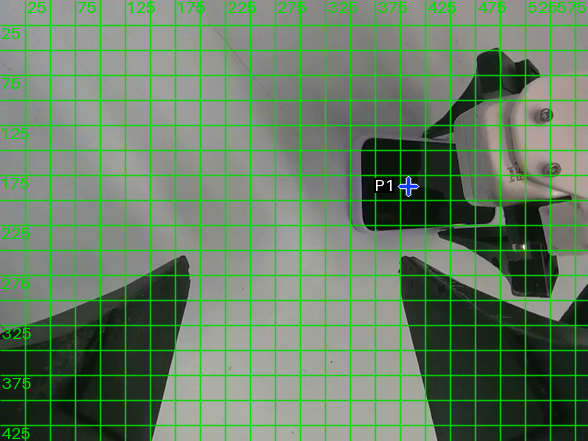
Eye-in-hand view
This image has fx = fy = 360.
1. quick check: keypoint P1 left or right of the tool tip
Right.
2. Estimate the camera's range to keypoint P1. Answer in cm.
28.5cm.
